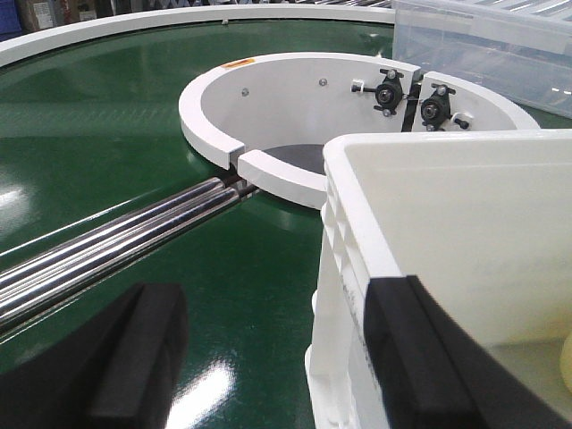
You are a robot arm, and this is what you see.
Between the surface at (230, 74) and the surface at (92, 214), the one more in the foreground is the surface at (92, 214).
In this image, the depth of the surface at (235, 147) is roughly 67.0 cm.
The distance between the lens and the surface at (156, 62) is 112.3 cm.
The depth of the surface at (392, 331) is 9.1 cm.
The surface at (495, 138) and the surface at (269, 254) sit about 30.4 cm from each other.
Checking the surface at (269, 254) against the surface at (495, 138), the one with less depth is the surface at (495, 138).
